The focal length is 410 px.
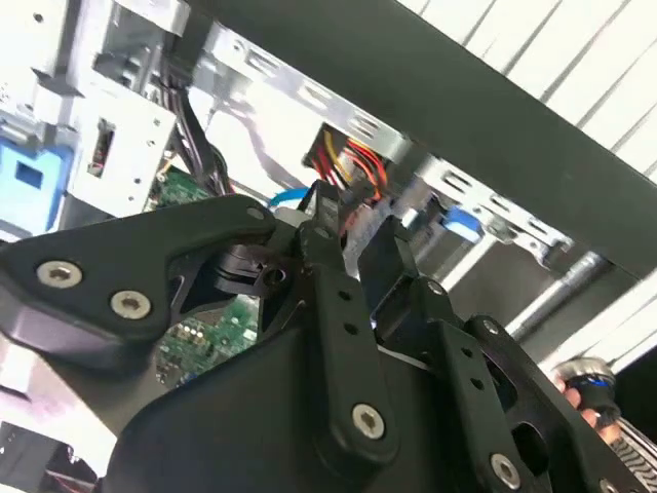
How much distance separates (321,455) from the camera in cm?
6.4

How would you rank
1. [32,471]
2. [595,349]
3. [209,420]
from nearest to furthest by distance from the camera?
[209,420] < [32,471] < [595,349]

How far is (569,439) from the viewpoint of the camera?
0.089 meters

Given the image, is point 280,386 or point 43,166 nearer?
point 280,386

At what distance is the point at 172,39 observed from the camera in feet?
0.504

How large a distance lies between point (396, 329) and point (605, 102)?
31.2 centimetres

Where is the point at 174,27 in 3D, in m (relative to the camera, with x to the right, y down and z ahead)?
(-0.055, -0.077, 0.144)

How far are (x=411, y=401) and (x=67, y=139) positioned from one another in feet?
0.576

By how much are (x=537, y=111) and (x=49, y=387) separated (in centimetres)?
16.7

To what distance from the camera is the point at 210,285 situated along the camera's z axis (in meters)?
0.106

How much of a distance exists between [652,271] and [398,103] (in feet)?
0.468

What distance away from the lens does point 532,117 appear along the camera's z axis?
151 millimetres

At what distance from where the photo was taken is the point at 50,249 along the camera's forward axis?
0.072 m

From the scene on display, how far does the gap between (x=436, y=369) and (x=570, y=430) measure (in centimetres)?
3.2

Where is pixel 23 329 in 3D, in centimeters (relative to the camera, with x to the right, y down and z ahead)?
(-4.8, 1.4, 6.4)

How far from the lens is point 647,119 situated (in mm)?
323

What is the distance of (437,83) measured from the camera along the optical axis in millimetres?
147

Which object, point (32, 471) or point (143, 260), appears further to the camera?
point (32, 471)

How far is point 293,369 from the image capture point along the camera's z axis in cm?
7.8

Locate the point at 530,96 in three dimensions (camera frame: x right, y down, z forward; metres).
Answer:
(0.075, -0.054, 0.148)

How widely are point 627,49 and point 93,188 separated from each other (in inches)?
14.49

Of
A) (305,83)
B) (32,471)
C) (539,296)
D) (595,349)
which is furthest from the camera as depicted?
(595,349)

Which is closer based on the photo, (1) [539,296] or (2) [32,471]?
(1) [539,296]
